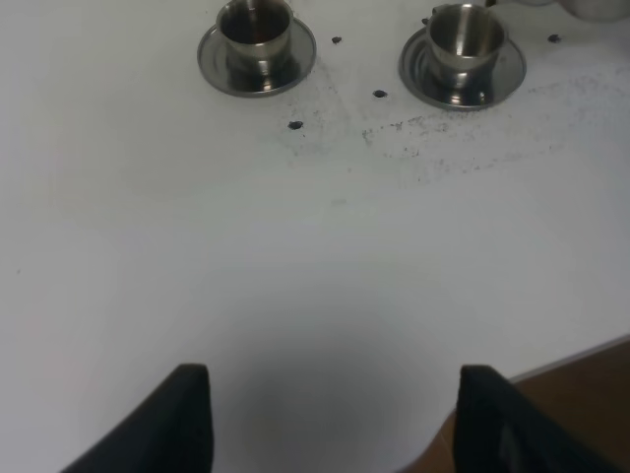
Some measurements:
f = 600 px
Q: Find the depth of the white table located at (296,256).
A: About 39.9 cm.
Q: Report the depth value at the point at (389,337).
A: Depth: 36.8 cm.
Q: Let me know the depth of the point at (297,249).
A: Maybe 40.2 cm.
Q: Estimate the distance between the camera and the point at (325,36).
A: Roughly 50.9 cm from the viewpoint.
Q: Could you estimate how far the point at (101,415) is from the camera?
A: It's 34.7 cm away.
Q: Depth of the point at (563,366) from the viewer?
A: I'd say 35.5 cm.
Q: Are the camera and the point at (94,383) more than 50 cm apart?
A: No.
